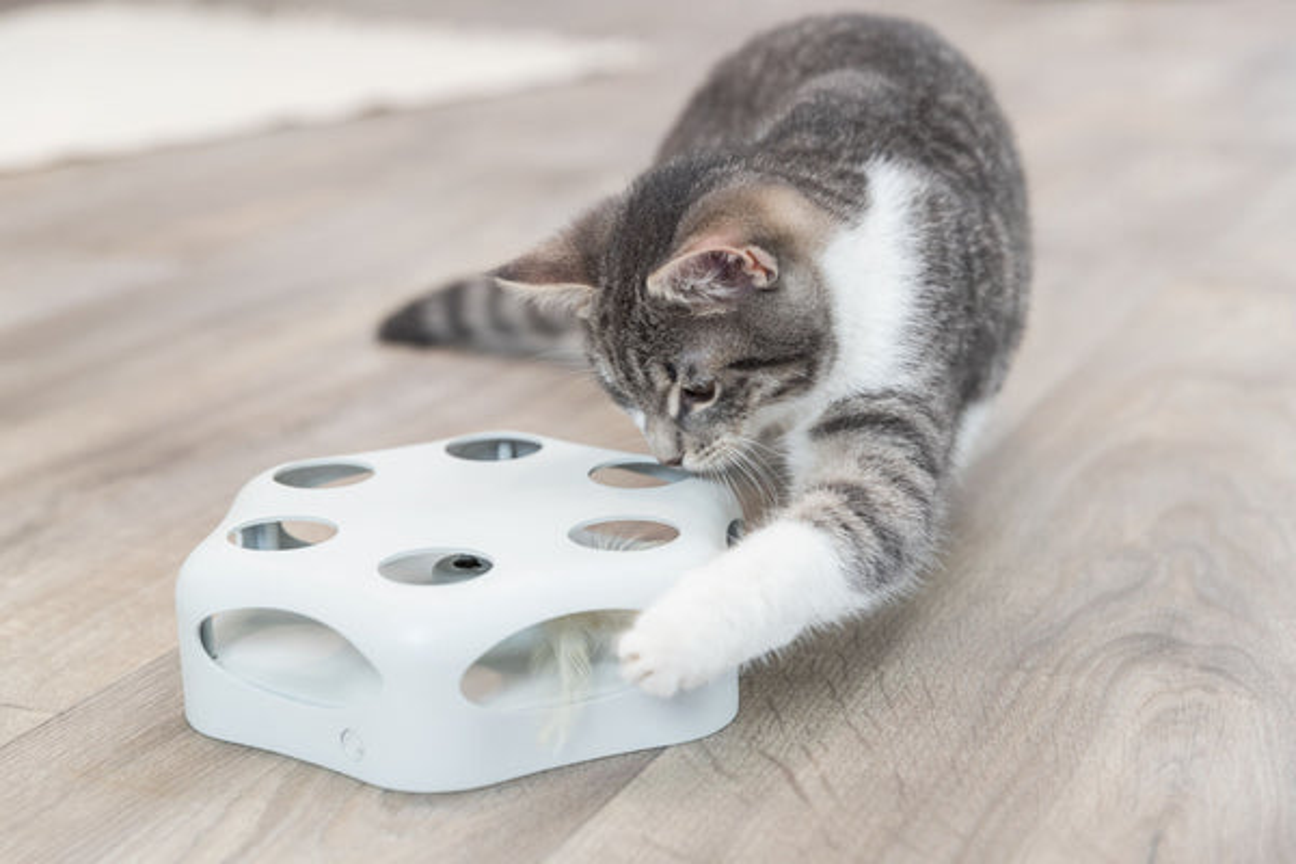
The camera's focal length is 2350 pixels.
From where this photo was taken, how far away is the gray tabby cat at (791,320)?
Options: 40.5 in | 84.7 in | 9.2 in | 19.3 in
40.5 in
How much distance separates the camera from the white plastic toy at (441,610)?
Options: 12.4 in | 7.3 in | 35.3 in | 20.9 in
35.3 in
